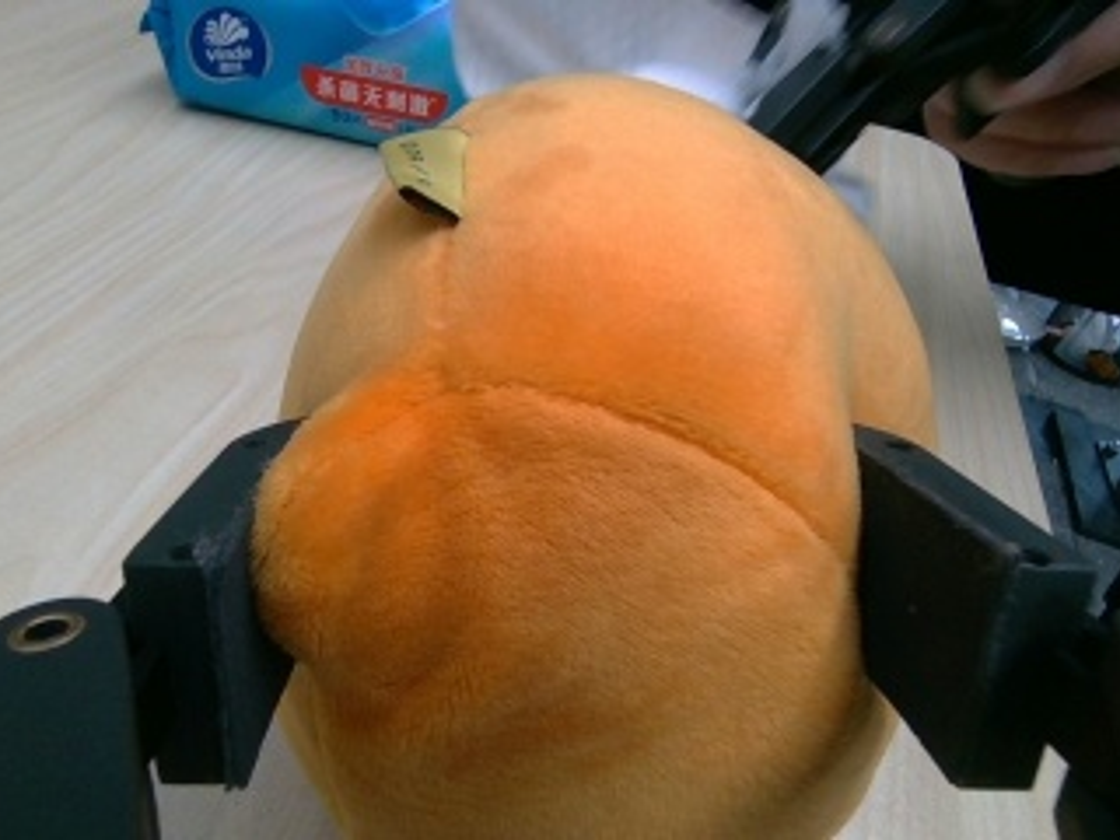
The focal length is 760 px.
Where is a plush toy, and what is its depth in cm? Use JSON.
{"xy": [596, 358], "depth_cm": 6.7}
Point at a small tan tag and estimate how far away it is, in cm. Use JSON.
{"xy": [421, 155], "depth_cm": 7.8}
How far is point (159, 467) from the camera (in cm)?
18.7
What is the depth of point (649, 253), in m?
0.07
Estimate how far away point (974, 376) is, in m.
0.26
